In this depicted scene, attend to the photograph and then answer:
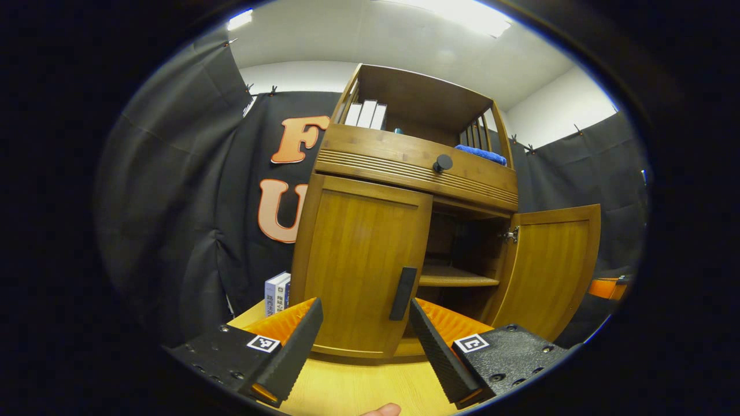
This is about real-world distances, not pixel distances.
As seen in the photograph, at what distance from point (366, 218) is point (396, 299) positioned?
0.721 feet

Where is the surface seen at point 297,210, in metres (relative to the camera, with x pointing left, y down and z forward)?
(0.325, 0.000, 0.808)

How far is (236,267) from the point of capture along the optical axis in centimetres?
74.0

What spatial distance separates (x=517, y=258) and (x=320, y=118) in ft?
3.550

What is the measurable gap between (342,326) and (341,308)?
2.54 inches

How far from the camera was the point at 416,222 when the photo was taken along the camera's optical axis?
1.321 feet

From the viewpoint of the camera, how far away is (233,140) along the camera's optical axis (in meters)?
0.762

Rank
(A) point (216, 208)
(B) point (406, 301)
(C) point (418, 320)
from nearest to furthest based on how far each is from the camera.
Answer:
(C) point (418, 320) → (B) point (406, 301) → (A) point (216, 208)

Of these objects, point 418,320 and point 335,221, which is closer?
point 418,320

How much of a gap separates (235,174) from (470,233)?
1130mm

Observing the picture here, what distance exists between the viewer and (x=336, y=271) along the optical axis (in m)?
0.381

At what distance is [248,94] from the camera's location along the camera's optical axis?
811 mm

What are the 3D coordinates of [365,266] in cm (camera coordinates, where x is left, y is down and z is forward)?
(0.5, 13.8, 38.8)

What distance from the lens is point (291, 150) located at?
83.1cm

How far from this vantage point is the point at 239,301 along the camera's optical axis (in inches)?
28.73

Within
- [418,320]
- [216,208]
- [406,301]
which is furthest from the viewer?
[216,208]

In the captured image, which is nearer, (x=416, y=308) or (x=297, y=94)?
(x=416, y=308)

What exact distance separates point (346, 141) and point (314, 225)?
236 millimetres

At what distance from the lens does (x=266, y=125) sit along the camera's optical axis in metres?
0.830

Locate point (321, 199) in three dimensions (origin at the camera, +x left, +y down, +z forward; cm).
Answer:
(10.1, -2.7, 38.8)

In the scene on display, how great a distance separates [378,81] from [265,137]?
0.662 m

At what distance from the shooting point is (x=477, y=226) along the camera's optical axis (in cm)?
61.2

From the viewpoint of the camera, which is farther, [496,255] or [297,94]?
[297,94]
